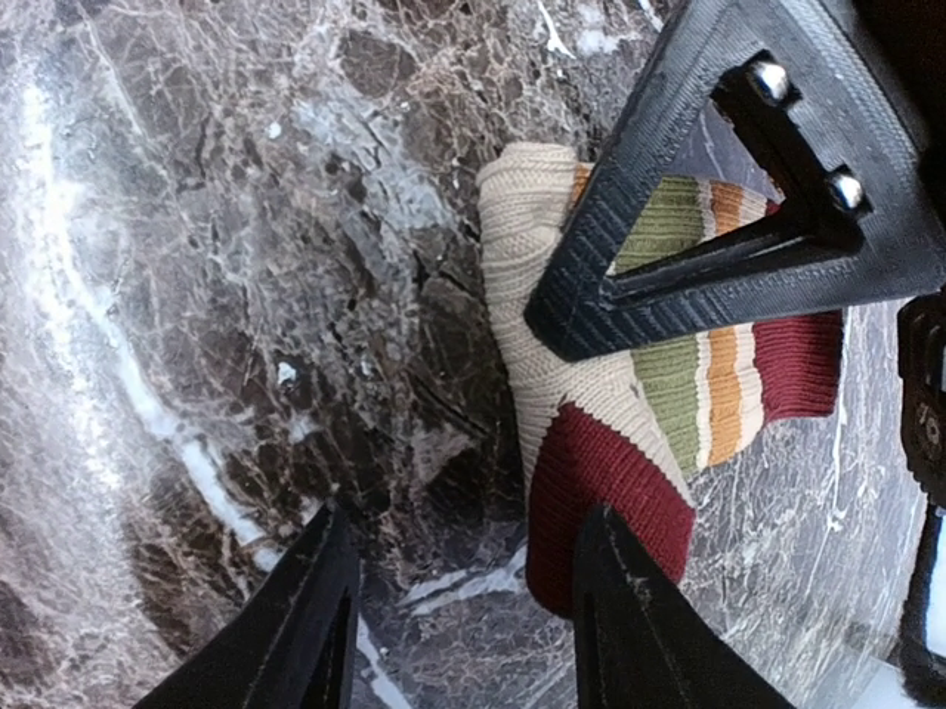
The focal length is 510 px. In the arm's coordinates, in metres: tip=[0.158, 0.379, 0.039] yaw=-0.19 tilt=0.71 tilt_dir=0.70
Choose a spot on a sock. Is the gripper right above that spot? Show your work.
Sock: pixel (615, 427)
Where the gripper would land: (402, 487)
Error right in the image: about 0.034 m
Error up in the image: about 0.015 m
Image right, in the arm's axes = (cos(yaw), sin(yaw)) = (cos(-0.19), sin(-0.19)) = (0.982, -0.189)
Image up, in the arm's axes = (-sin(yaw), cos(yaw)) = (0.189, 0.982)
Move = error right * image right + error up * image up = 0.034 * (0.982, -0.189) + 0.015 * (0.189, 0.982) = (0.036, 0.008) m
Goal = tip + move = (0.158, 0.379) + (0.036, 0.008) = (0.194, 0.387) m
Length of the move = sqrt(0.036^2 + 0.008^2) = 0.037 m
Lined up (within 0.02 m)? 0.037 >= 0.02, so no
